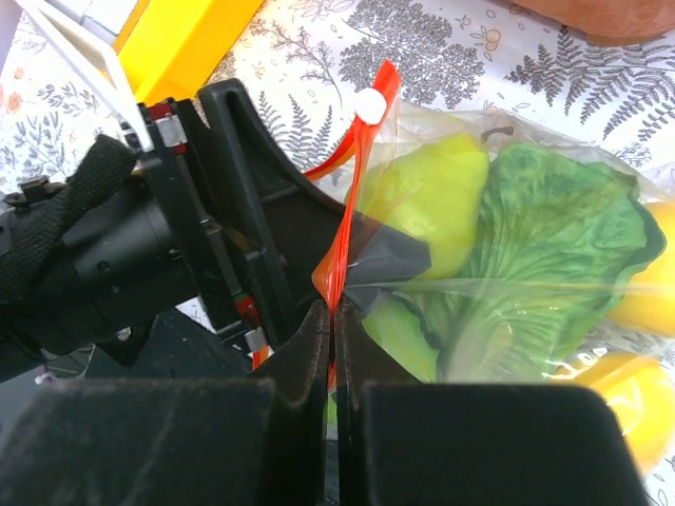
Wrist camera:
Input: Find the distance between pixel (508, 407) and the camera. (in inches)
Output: ~1.3 in
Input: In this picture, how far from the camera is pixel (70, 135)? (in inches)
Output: ~18.6 in
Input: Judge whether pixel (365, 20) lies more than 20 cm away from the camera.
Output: Yes
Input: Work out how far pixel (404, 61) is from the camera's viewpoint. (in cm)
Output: ~33.8 cm
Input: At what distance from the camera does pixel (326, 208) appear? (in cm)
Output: ~15.6 cm
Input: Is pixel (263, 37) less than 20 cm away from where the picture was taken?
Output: No
